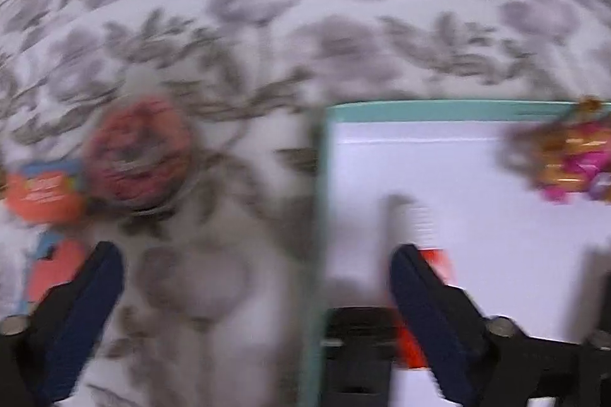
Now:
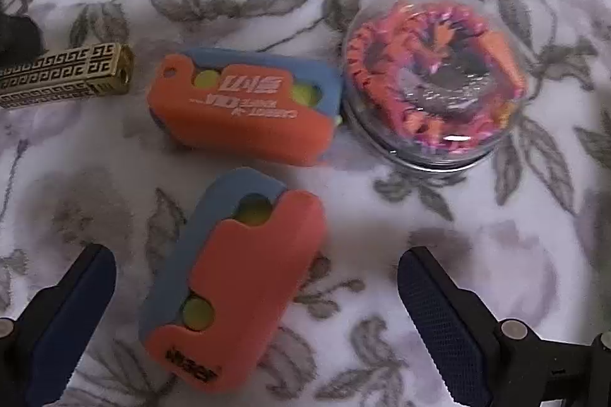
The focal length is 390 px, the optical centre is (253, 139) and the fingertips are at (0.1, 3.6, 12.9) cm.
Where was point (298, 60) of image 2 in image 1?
[71, 162]
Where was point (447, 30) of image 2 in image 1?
[138, 120]
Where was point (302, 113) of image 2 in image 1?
[69, 194]
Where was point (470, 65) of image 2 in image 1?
[153, 138]
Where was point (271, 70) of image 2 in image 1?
[56, 173]
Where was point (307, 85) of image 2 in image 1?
[74, 176]
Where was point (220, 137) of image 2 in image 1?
[38, 216]
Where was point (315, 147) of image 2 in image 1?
[74, 213]
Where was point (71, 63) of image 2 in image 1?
out of view
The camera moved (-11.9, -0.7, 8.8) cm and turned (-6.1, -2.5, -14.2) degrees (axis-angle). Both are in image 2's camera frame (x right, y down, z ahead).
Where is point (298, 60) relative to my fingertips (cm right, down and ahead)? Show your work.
Same point in image 1: (71, 162)
Lens distortion: too large to triangulate
Depth ≈ 14.3 cm
Right of the camera = (x - centre x) × depth / focal length = (298 - 253) × 14.3 / 390 = 1.6 cm
Down from the camera = (y - centre y) × depth / focal length = (60 - 139) × 14.3 / 390 = -2.9 cm
Offset = (right, down, depth) - fingertips = (1.6, -2.9, 14.3) - (0.1, 3.6, 12.9) = (1.5, -6.5, 1.4) cm
Between the fingers? no
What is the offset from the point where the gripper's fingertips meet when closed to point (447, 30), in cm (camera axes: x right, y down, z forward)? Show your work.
Same point in image 1: (138, 120)
Lens distortion: too large to triangulate
Depth ≈ 12.7 cm
Right of the camera ≈ 7.2 cm
Down from the camera ≈ -4.0 cm
Offset = (right, down, depth) - fingertips = (7.2, -4.0, 12.7) - (0.1, 3.6, 12.9) = (7.1, -7.6, -0.2) cm
Between the fingers? no
